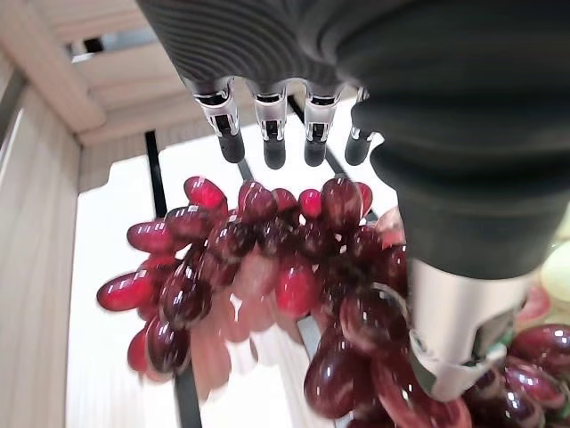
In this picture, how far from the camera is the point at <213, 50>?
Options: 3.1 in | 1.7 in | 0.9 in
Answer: 3.1 in
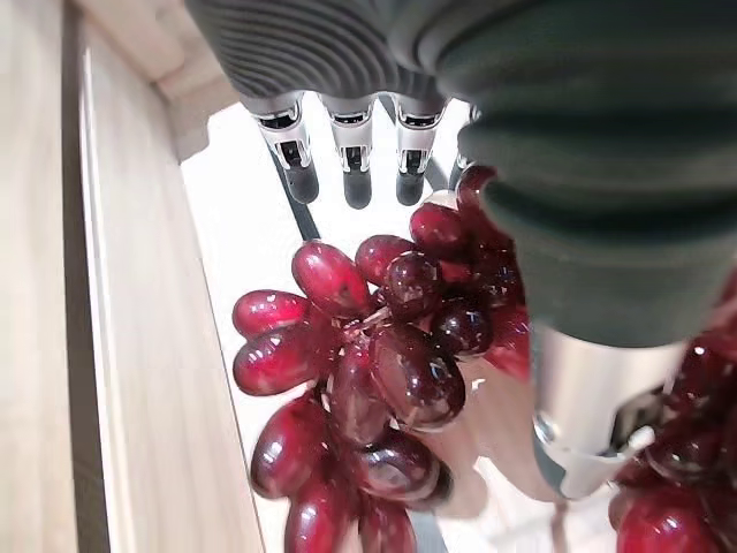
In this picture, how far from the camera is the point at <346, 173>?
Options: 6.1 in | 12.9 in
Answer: 6.1 in
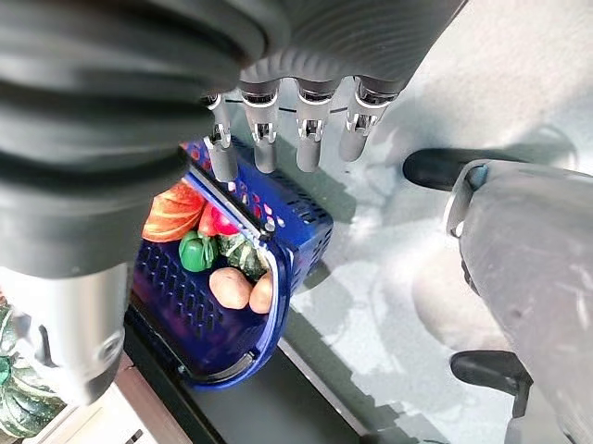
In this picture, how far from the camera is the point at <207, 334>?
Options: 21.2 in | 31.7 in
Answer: 21.2 in
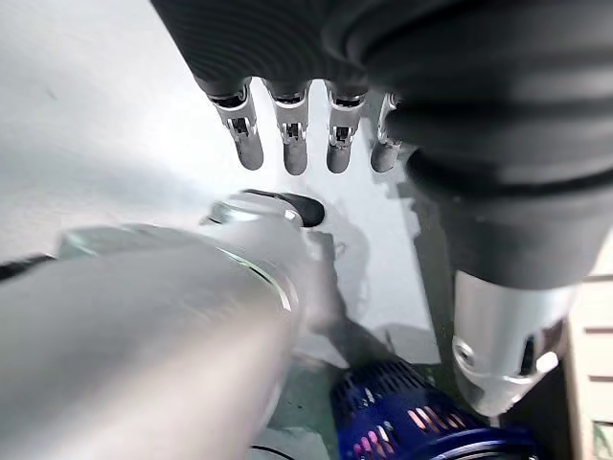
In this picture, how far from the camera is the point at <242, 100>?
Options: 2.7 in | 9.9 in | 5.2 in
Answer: 5.2 in
